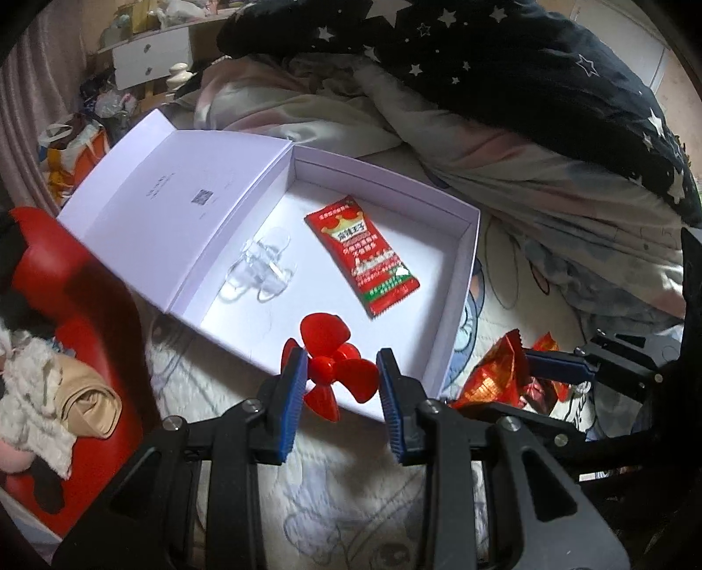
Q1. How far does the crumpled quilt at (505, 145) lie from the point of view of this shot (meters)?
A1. 0.231

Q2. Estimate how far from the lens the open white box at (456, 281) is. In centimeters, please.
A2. 25.2

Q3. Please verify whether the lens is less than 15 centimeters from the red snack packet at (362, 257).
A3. nope

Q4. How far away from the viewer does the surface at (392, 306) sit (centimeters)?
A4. 25.3

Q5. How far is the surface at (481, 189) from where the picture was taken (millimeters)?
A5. 294

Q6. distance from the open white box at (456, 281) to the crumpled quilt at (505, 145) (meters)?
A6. 0.169

